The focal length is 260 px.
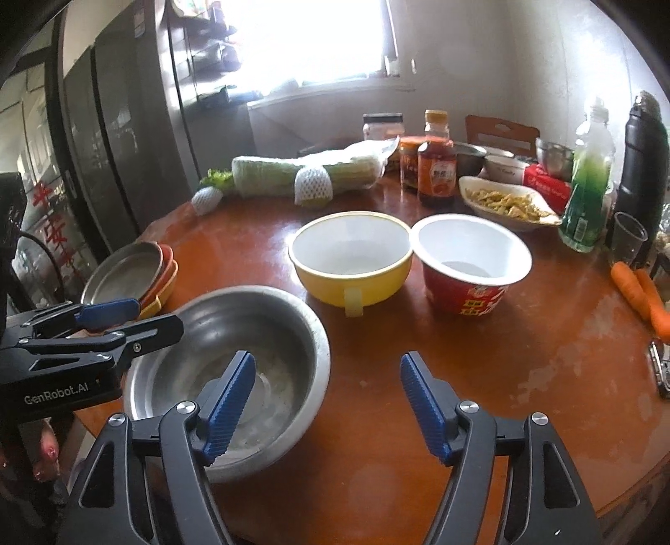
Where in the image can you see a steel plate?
(126, 268)

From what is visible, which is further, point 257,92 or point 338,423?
point 257,92

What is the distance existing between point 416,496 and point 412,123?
1.473 metres

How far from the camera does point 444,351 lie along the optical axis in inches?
7.05

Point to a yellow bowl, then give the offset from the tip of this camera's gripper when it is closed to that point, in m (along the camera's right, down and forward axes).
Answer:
[352, 256], offset (0.021, -0.069, 0.140)

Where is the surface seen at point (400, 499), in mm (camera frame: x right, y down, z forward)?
(39, 119, 106)

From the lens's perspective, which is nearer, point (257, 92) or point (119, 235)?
point (257, 92)

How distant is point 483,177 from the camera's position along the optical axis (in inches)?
18.31

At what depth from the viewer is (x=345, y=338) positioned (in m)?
0.204

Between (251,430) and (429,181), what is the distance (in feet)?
1.240

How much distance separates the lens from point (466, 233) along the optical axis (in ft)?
0.743

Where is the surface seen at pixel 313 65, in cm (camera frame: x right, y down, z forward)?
(-9.5, -124.4, 105.0)

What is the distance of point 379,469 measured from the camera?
0.123 metres

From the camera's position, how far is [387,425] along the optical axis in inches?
5.68

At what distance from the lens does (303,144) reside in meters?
1.294

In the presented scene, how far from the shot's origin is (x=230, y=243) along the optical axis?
35.6 centimetres

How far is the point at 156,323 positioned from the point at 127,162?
4.013 feet

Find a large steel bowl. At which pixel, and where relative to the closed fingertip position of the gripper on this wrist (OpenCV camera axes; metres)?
[235,336], offset (-0.080, 0.003, 0.071)

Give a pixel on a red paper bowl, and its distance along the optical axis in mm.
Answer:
[469,264], 240 mm

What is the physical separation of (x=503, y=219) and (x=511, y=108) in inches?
52.78

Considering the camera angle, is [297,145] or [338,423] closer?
[338,423]
